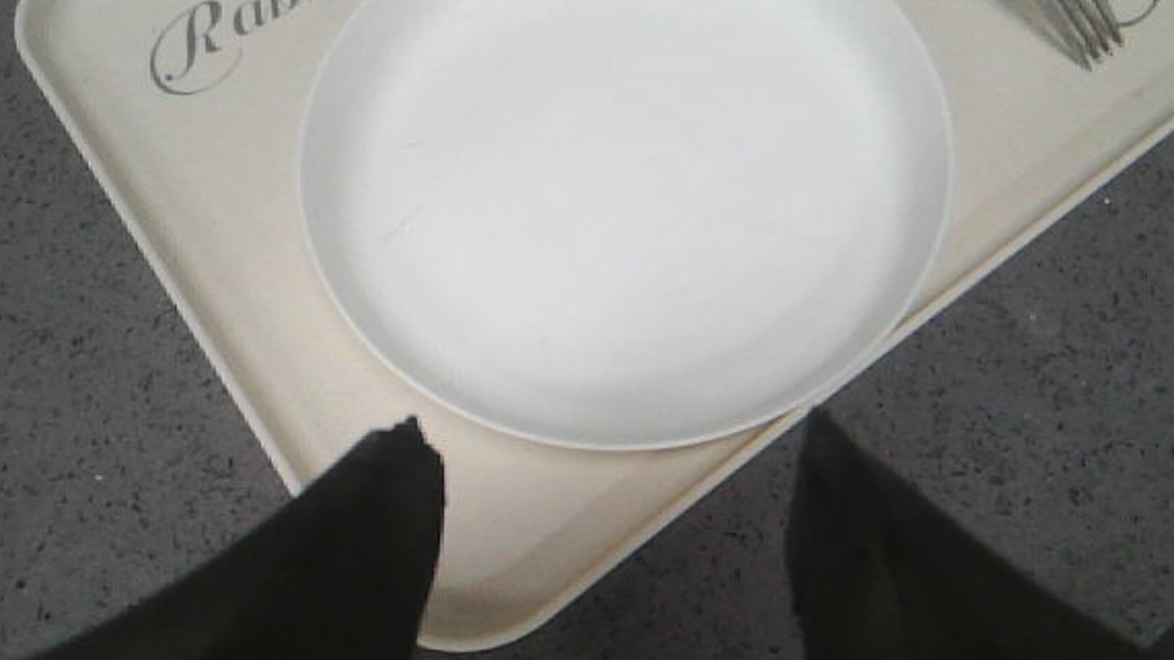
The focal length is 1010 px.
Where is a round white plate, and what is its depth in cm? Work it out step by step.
Position in the image: (628, 132)
Opposite edges: (301, 168), (950, 168)
Size in pixels = 950 - 301 = 649 px
Actual size ≈ 18.2 cm
Depth = focal length * actual size / size in pixels = 1010 * 18.2 / 649 = 28.3 cm
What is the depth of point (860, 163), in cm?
29.8
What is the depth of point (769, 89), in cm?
31.1
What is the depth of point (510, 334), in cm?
28.0
